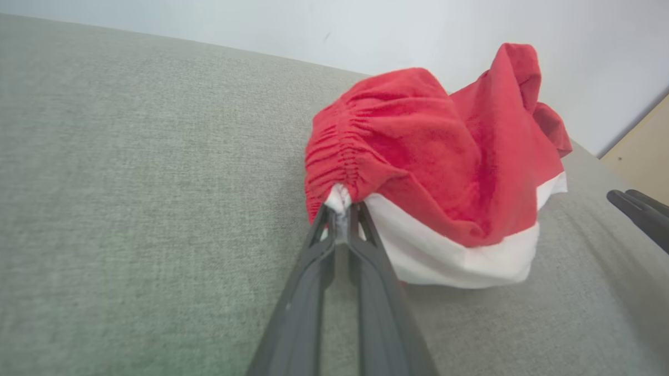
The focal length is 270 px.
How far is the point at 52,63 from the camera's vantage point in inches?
7.27

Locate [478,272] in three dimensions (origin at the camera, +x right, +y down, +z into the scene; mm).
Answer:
(65, 38, 118)

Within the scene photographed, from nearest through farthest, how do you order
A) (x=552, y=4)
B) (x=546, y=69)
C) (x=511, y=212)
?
(x=511, y=212)
(x=552, y=4)
(x=546, y=69)

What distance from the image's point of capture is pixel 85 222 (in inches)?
4.44

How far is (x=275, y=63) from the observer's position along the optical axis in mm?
300

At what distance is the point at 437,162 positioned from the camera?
0.414 ft

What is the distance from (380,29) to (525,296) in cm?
52.2

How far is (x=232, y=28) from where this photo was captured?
455 millimetres

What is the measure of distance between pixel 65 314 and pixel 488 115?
236 mm

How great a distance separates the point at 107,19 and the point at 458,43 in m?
0.640

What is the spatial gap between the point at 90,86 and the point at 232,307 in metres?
0.179

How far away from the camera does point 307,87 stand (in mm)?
270

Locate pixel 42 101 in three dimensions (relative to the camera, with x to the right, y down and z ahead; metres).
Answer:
(-0.172, -0.051, 0.154)

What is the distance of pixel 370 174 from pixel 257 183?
0.080 metres

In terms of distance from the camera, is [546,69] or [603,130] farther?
[603,130]

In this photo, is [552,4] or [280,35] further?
[552,4]

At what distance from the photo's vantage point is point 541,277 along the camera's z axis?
0.179 meters

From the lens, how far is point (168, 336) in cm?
9.6

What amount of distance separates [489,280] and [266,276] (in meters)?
0.104

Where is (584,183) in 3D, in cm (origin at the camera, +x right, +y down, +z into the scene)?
(30.5, -0.5, 31.4)

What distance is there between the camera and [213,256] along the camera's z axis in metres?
0.120

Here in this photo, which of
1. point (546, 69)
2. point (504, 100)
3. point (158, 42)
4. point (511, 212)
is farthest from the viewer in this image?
point (546, 69)

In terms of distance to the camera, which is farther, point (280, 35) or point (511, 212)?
point (280, 35)
